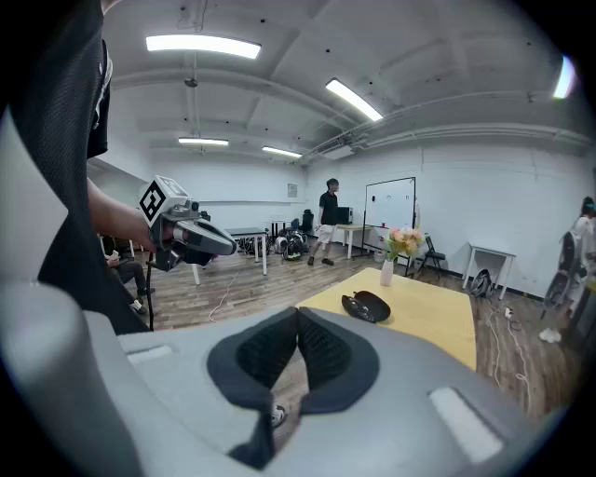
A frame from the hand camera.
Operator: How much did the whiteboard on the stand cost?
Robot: The photo can't tell me that.
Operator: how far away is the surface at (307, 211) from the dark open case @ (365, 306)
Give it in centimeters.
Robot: Looks like 579 centimeters.
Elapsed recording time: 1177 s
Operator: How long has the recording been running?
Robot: 1177 s
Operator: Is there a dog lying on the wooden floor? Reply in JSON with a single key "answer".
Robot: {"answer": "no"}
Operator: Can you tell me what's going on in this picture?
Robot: A gripper's dark jaws are in the foreground of a white-walled room, with a yellow table holding flowers and a dark open case, someone holding a similar device on the left, and a person standing in the background.
